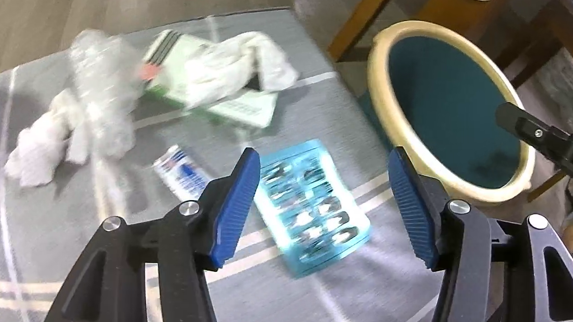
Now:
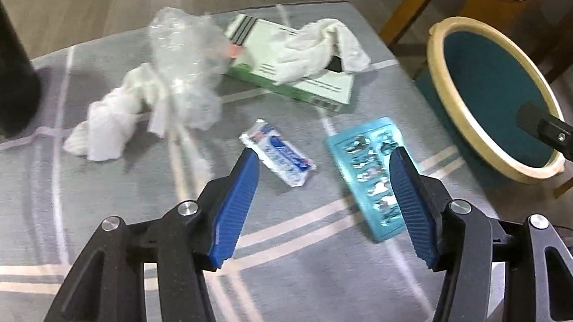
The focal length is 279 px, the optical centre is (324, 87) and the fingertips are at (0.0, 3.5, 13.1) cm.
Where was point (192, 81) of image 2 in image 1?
[105, 107]
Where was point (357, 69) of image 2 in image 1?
[280, 87]
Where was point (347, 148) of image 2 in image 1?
[265, 176]
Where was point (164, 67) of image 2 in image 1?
[82, 92]
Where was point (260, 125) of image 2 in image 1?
[173, 152]
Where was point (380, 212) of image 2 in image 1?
[300, 246]
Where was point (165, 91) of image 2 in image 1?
[83, 117]
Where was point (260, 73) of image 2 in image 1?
[175, 96]
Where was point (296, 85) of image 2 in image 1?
[211, 107]
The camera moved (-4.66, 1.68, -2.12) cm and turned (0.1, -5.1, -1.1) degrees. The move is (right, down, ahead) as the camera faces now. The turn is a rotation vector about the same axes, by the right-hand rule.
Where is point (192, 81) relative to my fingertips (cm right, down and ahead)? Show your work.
Same point in image 1: (105, 107)
Lens distortion: too large to triangulate
Estimated depth ~ 18.8 cm
Right of the camera ~ -9.7 cm
Down from the camera ~ -0.4 cm
Offset = (right, down, depth) - fingertips = (-9.7, -0.4, 18.8) - (0.0, 3.5, 13.1) = (-9.7, -3.9, 5.7) cm
Between the fingers? no
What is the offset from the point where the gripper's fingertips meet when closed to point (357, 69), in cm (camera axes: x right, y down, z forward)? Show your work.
Same point in image 1: (280, 87)
Lens distortion: small
Without the rotation = (280, 87) rotated by (-0.1, 5.1, 1.1) degrees = (305, 87)
Parallax in x = 305 - 357 = -52 px
Pixels from centre = 305 - 324 = -19 px
Depth = (focal length * move right - pixels from centre * move ahead) / parallax = (279 * (-4.66) - (-19) * (-2.12)) / (-52) = (-1300.14 - 40.28) / (-52) = -1340.42 / (-52) = 25.8 cm
Right of the camera = (x - centre x) * depth / focal length = (357 - 324) * 25.8 / 279 = 3.1 cm
Down from the camera = (y - centre y) * depth / focal length = (69 - 87) * 25.8 / 279 = -1.7 cm
Offset = (right, down, depth) - fingertips = (3.1, -1.7, 25.8) - (0.0, 3.5, 13.1) = (3.1, -5.2, 12.7) cm
Between the fingers? no
